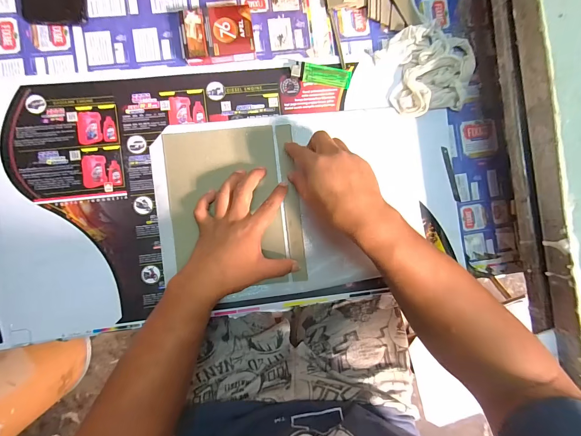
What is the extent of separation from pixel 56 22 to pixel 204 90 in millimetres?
200

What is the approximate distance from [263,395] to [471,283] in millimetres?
285

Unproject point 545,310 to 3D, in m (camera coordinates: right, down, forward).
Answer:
(0.299, 0.108, 0.333)

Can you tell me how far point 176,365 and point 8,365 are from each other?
86.8 centimetres

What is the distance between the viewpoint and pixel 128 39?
0.372m

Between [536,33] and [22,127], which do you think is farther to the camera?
[22,127]

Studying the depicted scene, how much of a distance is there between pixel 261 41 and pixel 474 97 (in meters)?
0.311

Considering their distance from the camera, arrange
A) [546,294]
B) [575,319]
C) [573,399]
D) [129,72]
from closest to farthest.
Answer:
[573,399] < [575,319] < [546,294] < [129,72]

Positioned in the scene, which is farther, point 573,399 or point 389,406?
point 389,406

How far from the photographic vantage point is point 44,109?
36.0 centimetres

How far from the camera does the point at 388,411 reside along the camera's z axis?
1.270 feet

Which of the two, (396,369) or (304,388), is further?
(396,369)

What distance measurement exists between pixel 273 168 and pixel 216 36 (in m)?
0.178

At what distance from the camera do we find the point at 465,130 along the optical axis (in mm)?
408

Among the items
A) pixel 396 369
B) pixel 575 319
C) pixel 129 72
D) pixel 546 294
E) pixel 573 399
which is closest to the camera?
pixel 573 399

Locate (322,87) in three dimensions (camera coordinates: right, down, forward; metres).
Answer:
(0.044, -0.178, 0.388)

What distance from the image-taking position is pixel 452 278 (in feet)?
0.909

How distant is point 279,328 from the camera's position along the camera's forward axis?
46.0 cm

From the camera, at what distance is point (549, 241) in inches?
12.41

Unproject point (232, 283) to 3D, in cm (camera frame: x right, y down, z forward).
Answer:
(-6.4, 7.2, 31.3)

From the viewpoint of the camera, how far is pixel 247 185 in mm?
346

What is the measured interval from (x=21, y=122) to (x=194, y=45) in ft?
0.783

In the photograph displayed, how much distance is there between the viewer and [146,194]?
1.215 feet
